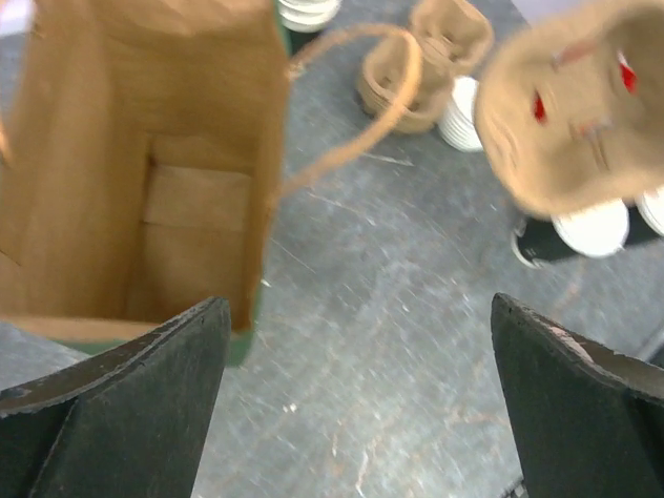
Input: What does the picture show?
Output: A gripper's two dark jaws are above a grey surface with an open brown-lined paper bag, brown molded holders and stacks of white lids or cups.
Input: Guess how far the surface at (x=476, y=45) is from the lens. (Unit: cm) No need to be exact. Tell me briefly.
Output: Roughly 57 cm from the viewpoint.
Input: Which of the surface at (x=369, y=294) and the surface at (x=573, y=38) is the camera farther from? Tell me briefly.
Output: the surface at (x=369, y=294)
Input: Camera-wise, the surface at (x=308, y=195) or the green paper bag located at (x=122, y=185), which is closer? Tell me briefly.
Output: It's the green paper bag located at (x=122, y=185).
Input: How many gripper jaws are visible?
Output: There are two gripper jaws visible.
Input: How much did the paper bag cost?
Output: Can't tell from the photo.
